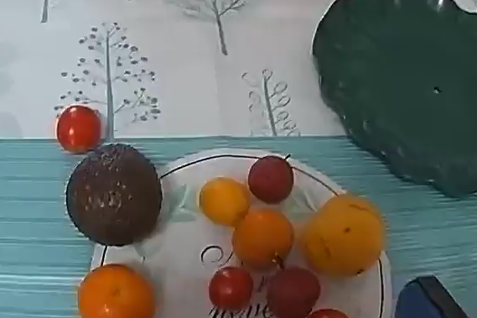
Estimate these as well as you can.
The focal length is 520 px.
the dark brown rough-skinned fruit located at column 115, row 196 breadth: 6.3 centimeters.
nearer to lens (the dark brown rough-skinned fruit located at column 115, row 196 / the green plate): The dark brown rough-skinned fruit.
